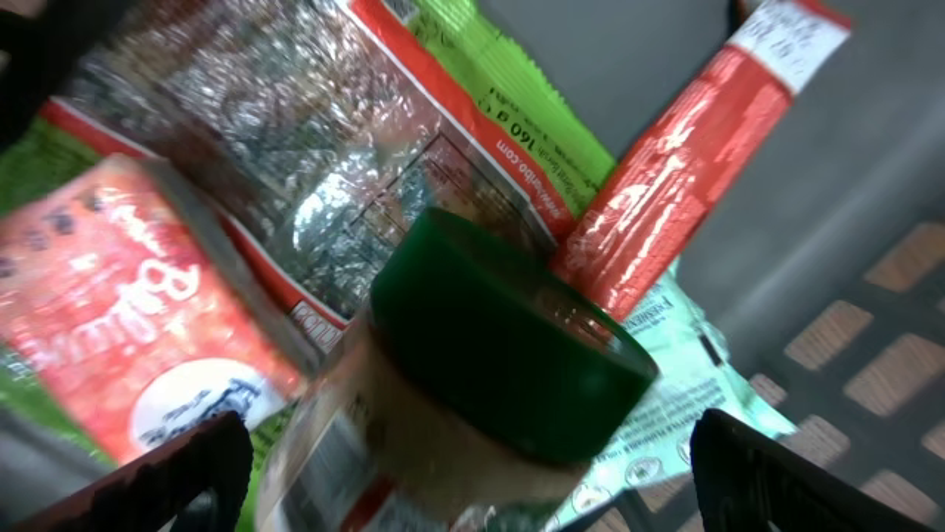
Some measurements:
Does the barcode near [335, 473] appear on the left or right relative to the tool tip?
left
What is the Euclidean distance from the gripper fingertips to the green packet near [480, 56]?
10cm
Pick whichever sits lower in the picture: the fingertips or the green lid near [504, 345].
the fingertips
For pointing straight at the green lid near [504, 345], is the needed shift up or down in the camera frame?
up
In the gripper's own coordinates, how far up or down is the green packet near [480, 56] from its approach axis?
up by 7cm
